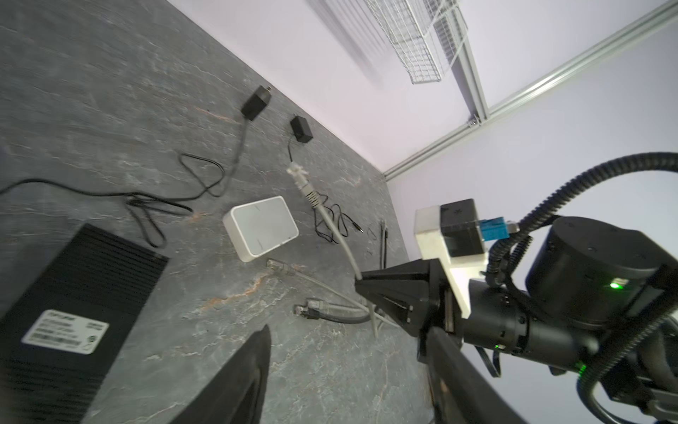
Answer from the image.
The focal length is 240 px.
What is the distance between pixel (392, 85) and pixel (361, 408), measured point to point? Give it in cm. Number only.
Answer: 70.0
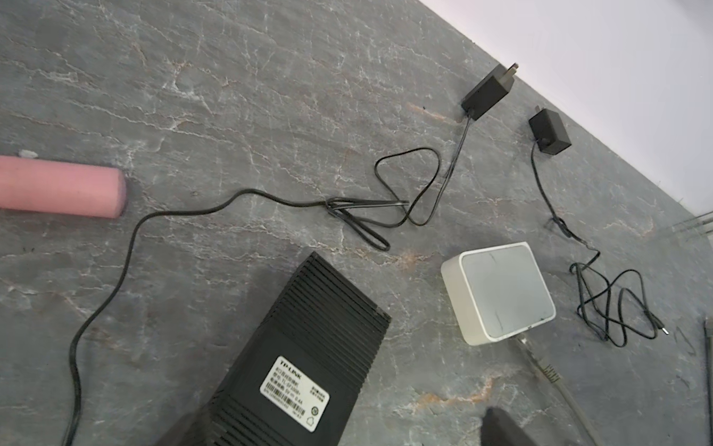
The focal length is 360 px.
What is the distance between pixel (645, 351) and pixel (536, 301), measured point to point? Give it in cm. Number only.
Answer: 22.4
